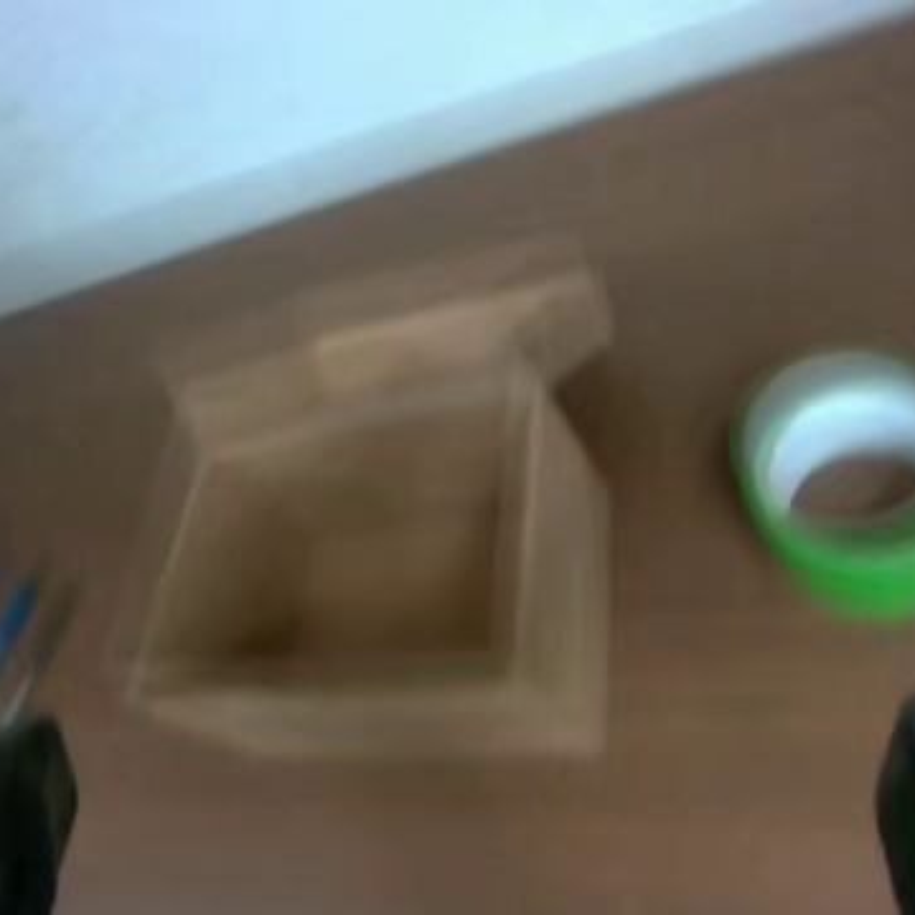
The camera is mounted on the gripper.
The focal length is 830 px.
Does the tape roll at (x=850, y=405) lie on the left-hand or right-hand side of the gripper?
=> Right
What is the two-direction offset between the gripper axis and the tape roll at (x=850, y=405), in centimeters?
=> Right by 16.4 centimetres, down by 6.1 centimetres
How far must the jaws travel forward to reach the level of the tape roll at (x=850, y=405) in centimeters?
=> About 27.2 centimetres
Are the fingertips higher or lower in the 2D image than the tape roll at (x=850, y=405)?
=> Lower
